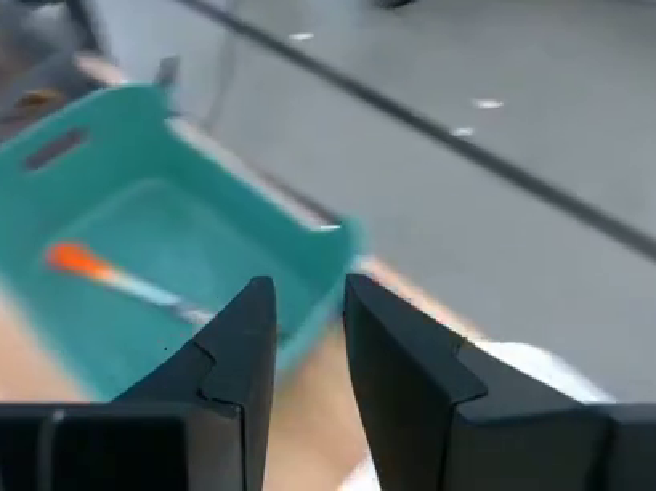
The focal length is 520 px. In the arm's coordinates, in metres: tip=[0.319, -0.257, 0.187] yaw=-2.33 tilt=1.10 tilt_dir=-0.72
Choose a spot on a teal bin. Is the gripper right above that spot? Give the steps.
Teal bin: pixel (97, 180)
Spot straight below the gripper: below the picture
Error right in the picture: about -0.136 m
Error up in the picture: about 0.190 m
Picture right, in the arm's axes = (cos(yaw), sin(yaw)) = (cos(-2.33), sin(-2.33)) = (-0.688, -0.725)
Picture up, in the arm's axes = (-sin(yaw), cos(yaw)) = (0.725, -0.688)
Move = error right * picture right + error up * picture up = -0.136 * (-0.688, -0.725) + 0.190 * (0.725, -0.688) = (0.231, -0.032) m
Target = tip + move = (0.319, -0.257) + (0.231, -0.032) = (0.550, -0.289) m
Length of the move = sqrt(0.231^2 + (-0.032)^2) = 0.233 m
Lined up (within 0.02 m)? 0.233 >= 0.02, so no
